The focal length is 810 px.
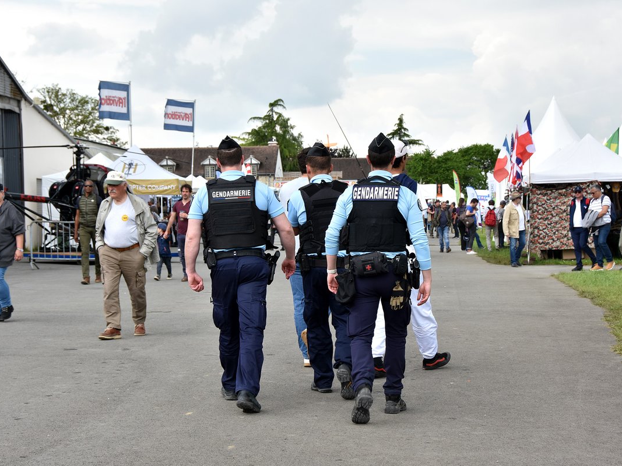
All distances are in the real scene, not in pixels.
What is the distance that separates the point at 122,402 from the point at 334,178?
8.30 ft

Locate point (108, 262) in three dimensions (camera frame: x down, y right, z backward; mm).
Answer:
(349, -2350, -9423)

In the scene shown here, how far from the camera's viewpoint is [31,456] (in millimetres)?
4683

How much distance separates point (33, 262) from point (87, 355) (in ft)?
47.9

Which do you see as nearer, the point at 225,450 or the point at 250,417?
the point at 225,450

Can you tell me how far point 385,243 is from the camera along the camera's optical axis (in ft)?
18.4

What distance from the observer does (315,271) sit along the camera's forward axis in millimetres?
6422

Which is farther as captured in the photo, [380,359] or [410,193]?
[380,359]

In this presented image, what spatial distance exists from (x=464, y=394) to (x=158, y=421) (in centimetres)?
236

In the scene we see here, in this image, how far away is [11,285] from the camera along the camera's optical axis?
16.5m

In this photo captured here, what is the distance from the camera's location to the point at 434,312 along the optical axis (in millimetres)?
11418

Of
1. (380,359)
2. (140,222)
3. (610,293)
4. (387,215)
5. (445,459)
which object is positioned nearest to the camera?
(445,459)

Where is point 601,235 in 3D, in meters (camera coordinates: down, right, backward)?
(0.04, 6.41, -17.83)

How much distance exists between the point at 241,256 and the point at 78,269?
16.4 meters

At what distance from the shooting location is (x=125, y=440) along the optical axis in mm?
5047

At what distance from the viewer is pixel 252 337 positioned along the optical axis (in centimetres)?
585

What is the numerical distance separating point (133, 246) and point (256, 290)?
4007mm

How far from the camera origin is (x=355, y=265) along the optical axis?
219 inches

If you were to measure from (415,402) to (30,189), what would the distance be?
87.6 ft

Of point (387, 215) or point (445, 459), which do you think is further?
point (387, 215)

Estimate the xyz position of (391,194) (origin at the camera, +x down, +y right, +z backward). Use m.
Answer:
(-0.27, 0.56, -5.64)

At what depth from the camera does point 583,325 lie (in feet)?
32.4

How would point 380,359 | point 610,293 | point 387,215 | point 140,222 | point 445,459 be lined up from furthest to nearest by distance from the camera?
1. point 610,293
2. point 140,222
3. point 380,359
4. point 387,215
5. point 445,459
